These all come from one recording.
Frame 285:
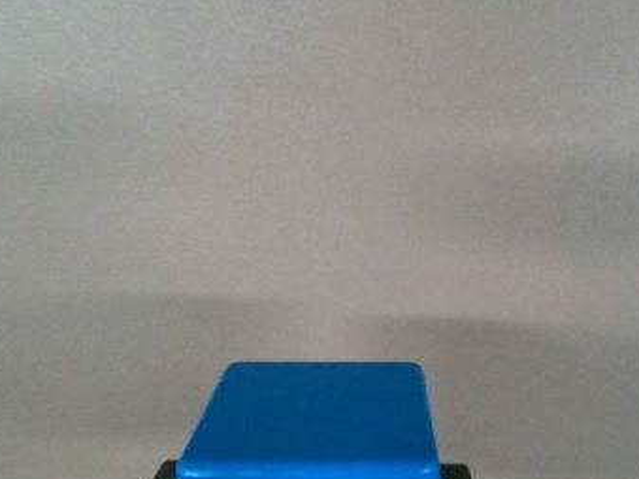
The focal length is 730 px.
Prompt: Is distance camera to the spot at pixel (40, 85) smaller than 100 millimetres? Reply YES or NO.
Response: NO

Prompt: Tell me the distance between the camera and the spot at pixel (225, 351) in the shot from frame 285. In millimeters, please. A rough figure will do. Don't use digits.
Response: Two hundred sixty-nine millimetres

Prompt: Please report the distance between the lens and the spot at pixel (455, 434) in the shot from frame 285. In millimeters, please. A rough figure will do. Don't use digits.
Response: Two hundred sixty-nine millimetres

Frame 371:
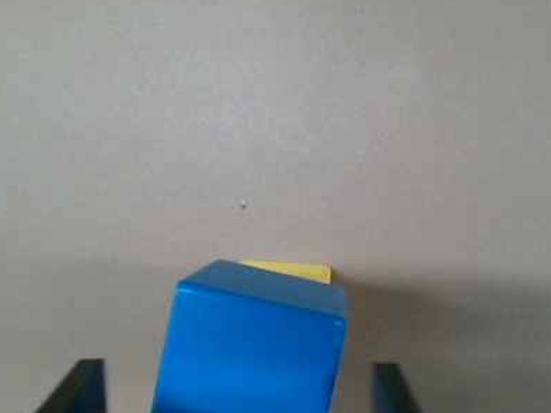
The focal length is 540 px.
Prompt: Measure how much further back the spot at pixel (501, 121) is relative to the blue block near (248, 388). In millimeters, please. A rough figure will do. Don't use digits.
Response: One hundred twelve millimetres

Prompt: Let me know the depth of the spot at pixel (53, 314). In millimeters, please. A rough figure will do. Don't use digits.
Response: Three hundred fourteen millimetres

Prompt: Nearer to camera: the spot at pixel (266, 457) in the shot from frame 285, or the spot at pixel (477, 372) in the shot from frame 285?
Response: The spot at pixel (266, 457) in the shot from frame 285

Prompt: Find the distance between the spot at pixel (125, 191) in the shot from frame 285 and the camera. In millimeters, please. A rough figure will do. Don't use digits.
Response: Two hundred sixty millimetres

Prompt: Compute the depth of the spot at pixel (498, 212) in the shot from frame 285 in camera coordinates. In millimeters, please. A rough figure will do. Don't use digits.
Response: Two hundred fifty millimetres

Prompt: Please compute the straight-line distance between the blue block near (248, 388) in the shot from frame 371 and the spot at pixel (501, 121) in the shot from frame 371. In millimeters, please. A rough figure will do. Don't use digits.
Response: One hundred ninety-eight millimetres

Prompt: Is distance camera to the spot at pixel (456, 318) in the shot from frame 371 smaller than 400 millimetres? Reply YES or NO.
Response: YES

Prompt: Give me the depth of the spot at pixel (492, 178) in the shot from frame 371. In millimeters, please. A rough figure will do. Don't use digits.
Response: Two hundred eighty-four millimetres

